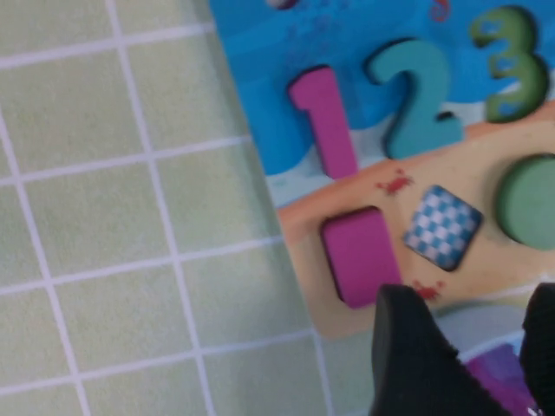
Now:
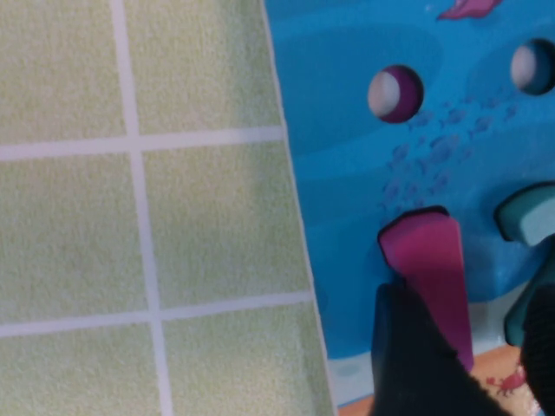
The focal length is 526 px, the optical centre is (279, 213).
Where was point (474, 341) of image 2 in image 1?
[361, 158]
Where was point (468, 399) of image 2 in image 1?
on the gripper
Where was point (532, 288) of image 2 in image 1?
[393, 120]
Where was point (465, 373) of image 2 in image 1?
on the gripper
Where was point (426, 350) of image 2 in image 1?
on the gripper
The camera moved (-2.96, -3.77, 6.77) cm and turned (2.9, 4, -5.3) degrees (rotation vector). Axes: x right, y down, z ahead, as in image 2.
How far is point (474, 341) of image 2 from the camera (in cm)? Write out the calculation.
Same point in image 1: (361, 158)
Lens distortion: small
With the camera's turn undone = (361, 158) rotated by (-2.9, -4, 5.3) degrees = (327, 191)
Shift in y = 191 - 341 = -150 px
Pixels from centre = 191 - 213 = -22 px
Depth = (focal length × move down - pixels from centre × move ahead) / shift = (526 × (-3.77) - (-22) × 6.77) / (-150) = (-1983.02 - (-148.94)) / (-150) = -1834.08 / (-150) = 12.2 cm
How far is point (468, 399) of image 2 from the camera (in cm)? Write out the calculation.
Same point in image 1: it moves with the camera, so can't triangulate
Depth by eye ≈ 6.7 cm
